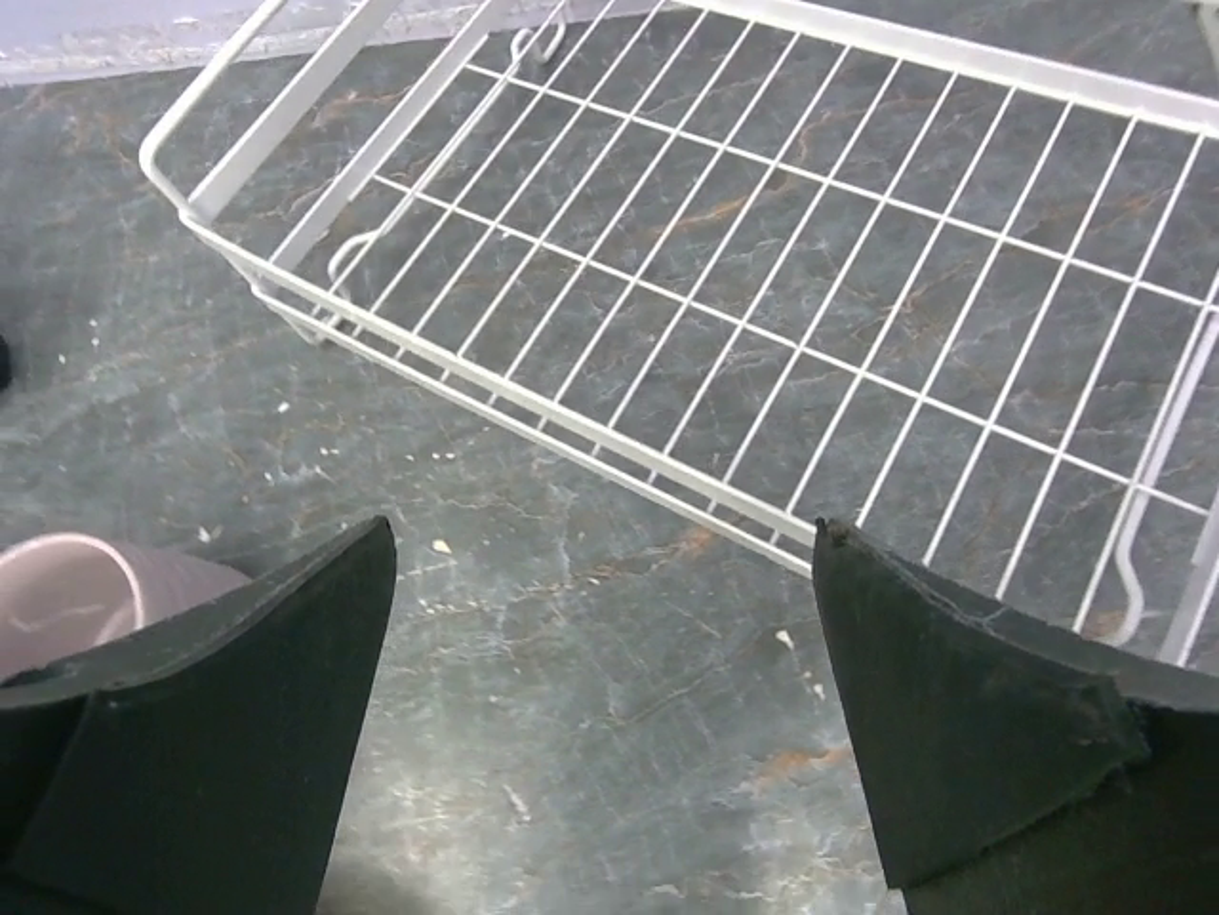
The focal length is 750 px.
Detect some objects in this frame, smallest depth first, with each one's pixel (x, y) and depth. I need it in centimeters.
- pink cup: [69, 593]; 31.7 cm
- white wire rack: [757, 269]; 38.0 cm

